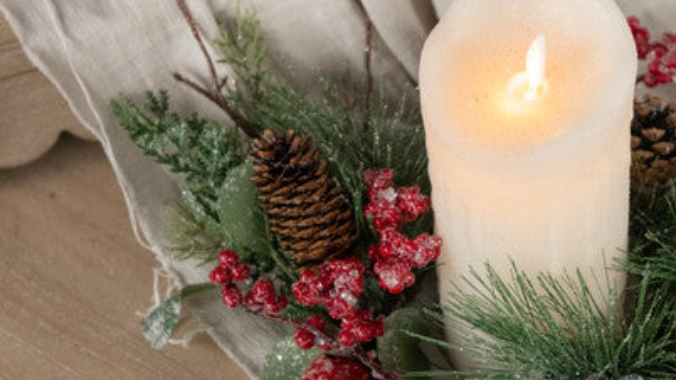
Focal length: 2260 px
Operator: Tell me if the pine cone seen at column 301, row 199 would slide into a 5 centimetres opening without touching the sides.
Robot: Yes
Operator: Distance of the white pillar candle seen at column 530, row 130 from the lens? Roughly is fine. Write numbers in words.
Robot: Seventy-six centimetres
Operator: What is the longest dimension of the pine cone seen at column 301, row 199? Roughly is fine. Write numbers in words.
Robot: Five centimetres
